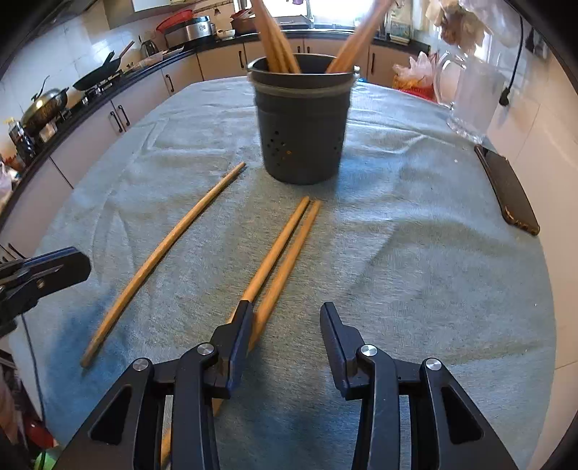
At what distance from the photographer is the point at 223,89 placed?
357 mm

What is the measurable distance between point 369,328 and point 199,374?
10.2 cm

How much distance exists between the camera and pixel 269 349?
12.2 cm

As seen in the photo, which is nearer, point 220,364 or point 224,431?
point 220,364

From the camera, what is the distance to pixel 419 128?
244 mm

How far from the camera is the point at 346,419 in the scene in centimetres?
9.6

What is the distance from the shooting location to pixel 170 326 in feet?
0.428

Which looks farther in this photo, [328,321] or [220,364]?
[328,321]

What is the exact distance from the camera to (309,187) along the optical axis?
0.187 metres

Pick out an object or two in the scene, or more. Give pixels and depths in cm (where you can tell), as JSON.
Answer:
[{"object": "dark phone", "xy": [508, 188]}, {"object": "dark perforated utensil holder", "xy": [301, 130], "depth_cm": 14.0}, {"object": "clear glass jug", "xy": [466, 94]}]

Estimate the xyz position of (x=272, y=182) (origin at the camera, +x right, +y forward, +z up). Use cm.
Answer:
(-1.1, 19.3, 6.1)

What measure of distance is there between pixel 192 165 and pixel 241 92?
23.3 centimetres

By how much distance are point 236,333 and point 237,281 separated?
0.060 meters

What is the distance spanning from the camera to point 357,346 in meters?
0.084

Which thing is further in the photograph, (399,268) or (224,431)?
(399,268)

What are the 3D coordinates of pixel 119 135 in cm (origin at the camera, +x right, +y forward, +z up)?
(-79.6, 73.3, 54.8)

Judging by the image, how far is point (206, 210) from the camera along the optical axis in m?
0.180

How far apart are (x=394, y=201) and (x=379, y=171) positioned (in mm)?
42
